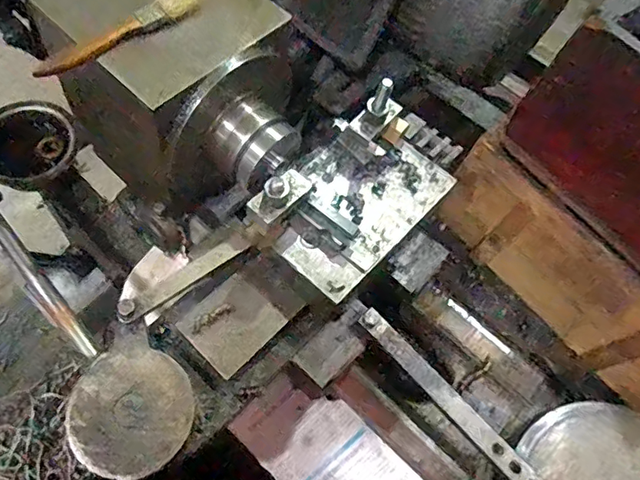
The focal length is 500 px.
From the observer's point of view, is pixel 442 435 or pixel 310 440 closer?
pixel 442 435

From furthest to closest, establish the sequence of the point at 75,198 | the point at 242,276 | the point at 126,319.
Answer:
the point at 75,198, the point at 242,276, the point at 126,319

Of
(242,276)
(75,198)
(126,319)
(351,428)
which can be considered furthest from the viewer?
(75,198)

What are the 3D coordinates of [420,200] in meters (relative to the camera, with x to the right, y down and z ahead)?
(0.090, -0.036, 0.485)

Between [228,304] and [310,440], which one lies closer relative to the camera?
[228,304]

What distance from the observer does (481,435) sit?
0.439 metres

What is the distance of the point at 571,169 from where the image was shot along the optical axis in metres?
0.532

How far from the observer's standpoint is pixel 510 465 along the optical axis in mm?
432

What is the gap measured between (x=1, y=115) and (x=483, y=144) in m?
0.597

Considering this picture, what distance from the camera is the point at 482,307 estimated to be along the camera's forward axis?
0.669 meters

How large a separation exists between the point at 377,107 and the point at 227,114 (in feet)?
0.433

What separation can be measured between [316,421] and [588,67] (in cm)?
42.9

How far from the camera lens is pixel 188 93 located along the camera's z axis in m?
0.383

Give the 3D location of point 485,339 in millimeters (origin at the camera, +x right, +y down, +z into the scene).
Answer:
(156, 96, 512)

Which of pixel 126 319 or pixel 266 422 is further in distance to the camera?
pixel 266 422

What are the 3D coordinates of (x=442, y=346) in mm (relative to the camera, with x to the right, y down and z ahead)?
(117, 105, 516)

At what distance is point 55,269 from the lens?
63.3 centimetres

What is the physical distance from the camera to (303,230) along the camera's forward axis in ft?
1.465

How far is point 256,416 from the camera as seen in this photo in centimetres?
54.4

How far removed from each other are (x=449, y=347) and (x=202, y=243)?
26.4 centimetres

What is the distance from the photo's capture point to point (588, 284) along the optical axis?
579mm

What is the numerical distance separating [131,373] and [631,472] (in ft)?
1.388

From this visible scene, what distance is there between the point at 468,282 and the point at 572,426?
0.231m
